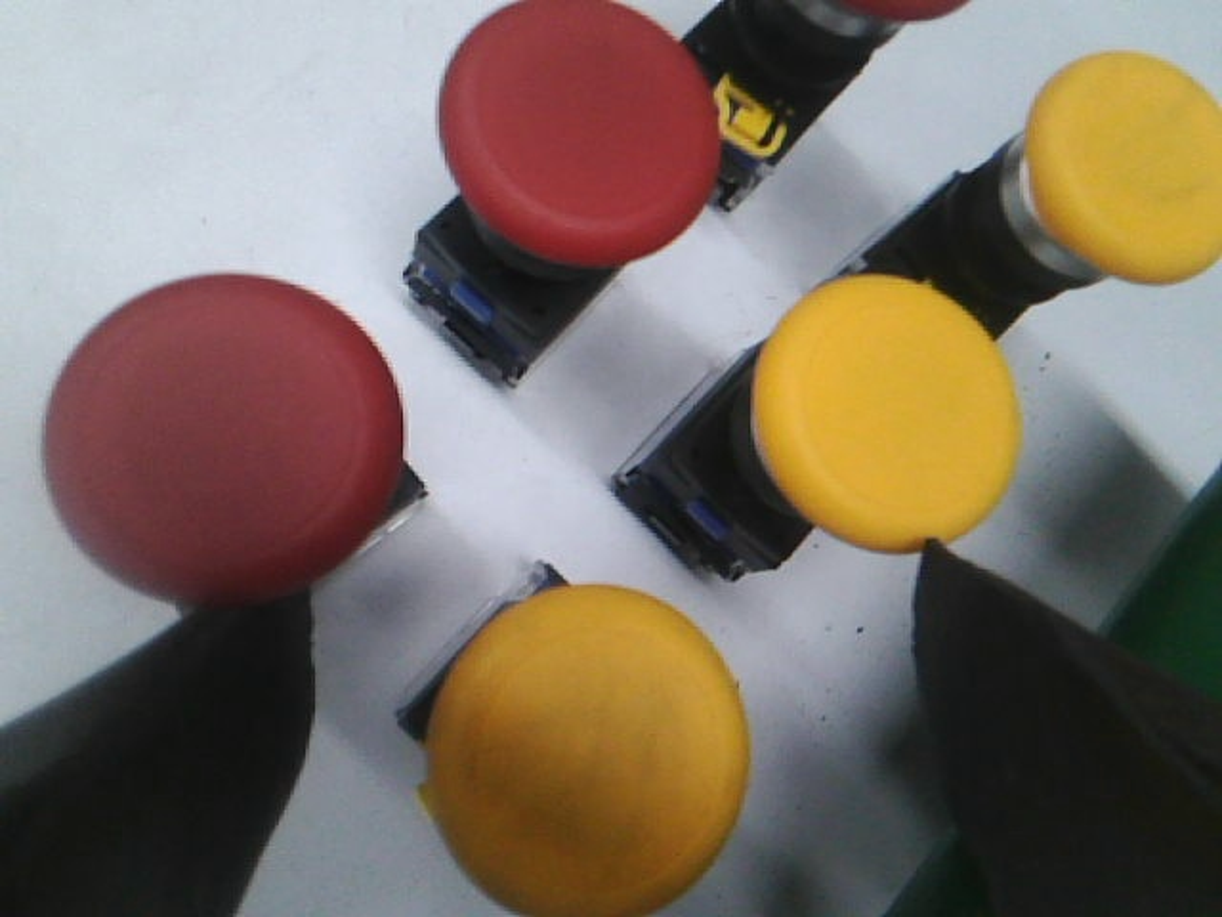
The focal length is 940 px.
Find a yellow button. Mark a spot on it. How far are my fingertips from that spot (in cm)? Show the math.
Where the fingertips would meet: at (609, 687), depth ~ 11.6 cm
Yellow button: at (583, 746), depth ~ 10.9 cm
Ahead = object depth - fingertip depth = 10.9 - 11.6 = -0.7 cm
Right of the fingertips ~ -0.3 cm
Down from the fingertips ~ 0.4 cm
Distance = sqrt(ahead**2 + right**2 + down**2) = sqrt((-0.7)**2 + (-0.3)**2 + 0.4**2) = 0.9 cm
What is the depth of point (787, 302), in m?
0.211
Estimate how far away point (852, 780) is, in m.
0.194
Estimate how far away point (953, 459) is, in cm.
12.7
